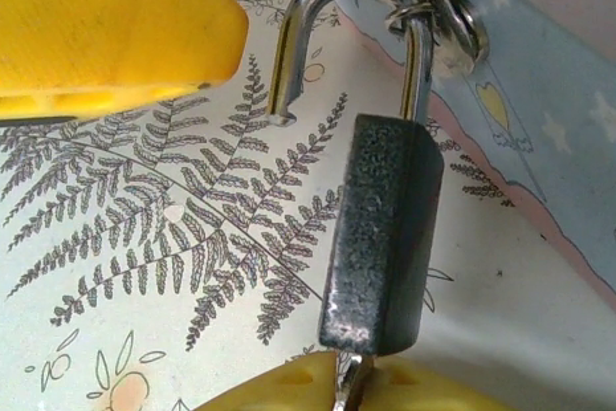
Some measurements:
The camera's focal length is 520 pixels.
the key at (350, 374) fingertip range: 0.8 inches
jaw tip to the small black padlock at (382, 239) distance: 1.5 inches
